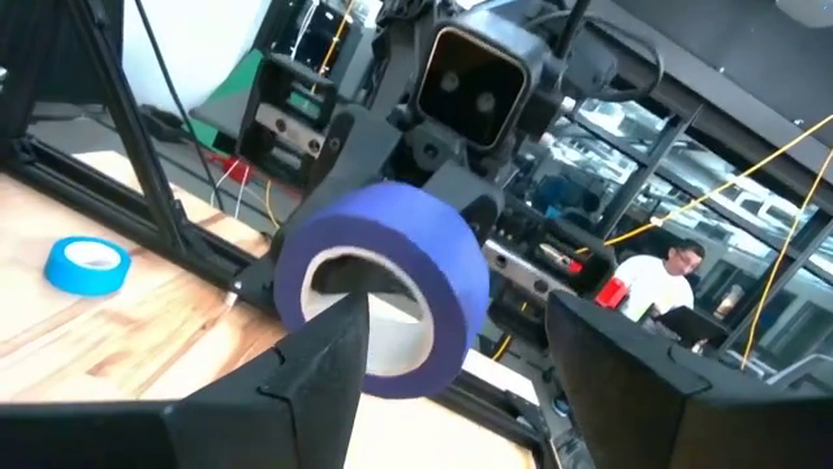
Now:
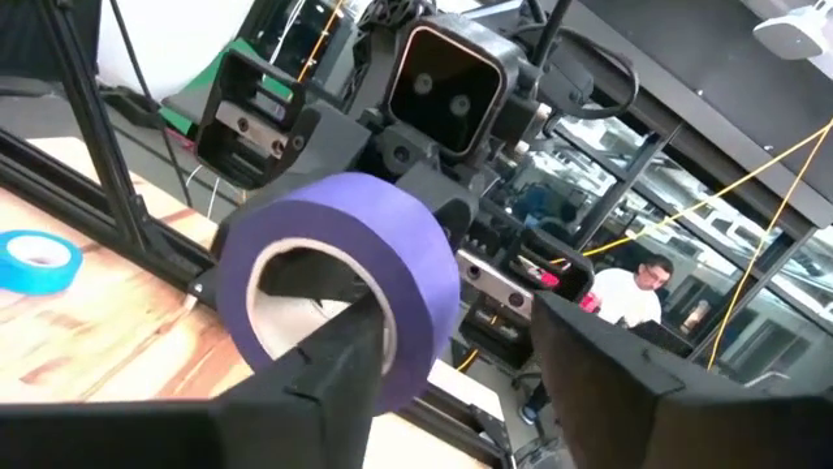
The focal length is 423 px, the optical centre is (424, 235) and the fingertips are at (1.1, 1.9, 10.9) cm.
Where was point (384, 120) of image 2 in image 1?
[413, 117]
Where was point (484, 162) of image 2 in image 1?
[510, 153]
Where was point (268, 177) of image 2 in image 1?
[305, 176]
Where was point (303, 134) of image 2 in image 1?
[339, 137]
